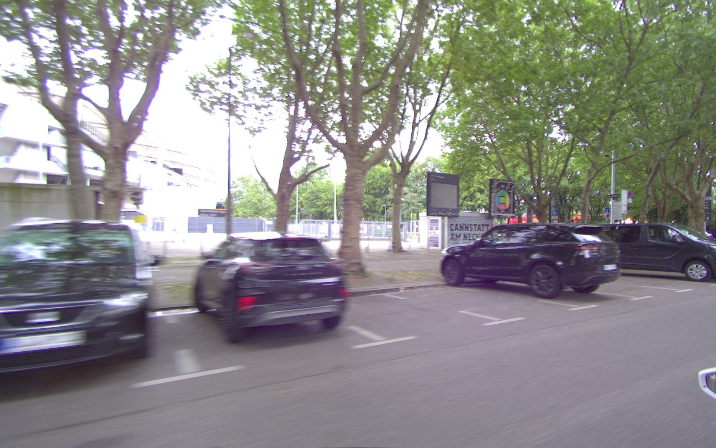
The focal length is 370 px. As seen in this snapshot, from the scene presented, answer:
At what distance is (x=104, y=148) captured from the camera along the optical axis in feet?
46.4

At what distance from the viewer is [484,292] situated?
9284mm

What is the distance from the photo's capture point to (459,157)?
33.9m

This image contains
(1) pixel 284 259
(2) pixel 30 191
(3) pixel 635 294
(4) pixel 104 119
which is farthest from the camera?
(2) pixel 30 191

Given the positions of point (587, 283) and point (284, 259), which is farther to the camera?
point (587, 283)

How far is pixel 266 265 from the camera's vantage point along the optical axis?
16.0ft

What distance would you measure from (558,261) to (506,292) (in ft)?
4.64

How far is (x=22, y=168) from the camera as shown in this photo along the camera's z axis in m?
59.2

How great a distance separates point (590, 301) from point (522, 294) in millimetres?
1389

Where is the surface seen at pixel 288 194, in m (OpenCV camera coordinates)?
(-3.58, -1.52, 18.23)

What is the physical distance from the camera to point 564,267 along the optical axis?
8.44m

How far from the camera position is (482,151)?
30.6 m

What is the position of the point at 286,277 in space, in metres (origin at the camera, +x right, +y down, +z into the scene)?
(-1.00, 0.66, 4.93)

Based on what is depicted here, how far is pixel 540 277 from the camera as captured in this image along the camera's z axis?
29.4 feet

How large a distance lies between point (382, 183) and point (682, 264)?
54.1 meters

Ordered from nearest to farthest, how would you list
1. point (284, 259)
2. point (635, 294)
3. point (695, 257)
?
point (284, 259)
point (635, 294)
point (695, 257)

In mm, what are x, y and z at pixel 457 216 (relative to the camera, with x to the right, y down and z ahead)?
(6956, -693, 26472)

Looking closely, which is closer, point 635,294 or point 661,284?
point 635,294

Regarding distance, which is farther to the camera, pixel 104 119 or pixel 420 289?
pixel 104 119

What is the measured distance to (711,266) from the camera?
38.7ft

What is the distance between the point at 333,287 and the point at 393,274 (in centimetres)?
647

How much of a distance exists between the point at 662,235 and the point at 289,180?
1546 cm

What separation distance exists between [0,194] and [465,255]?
20.8 metres
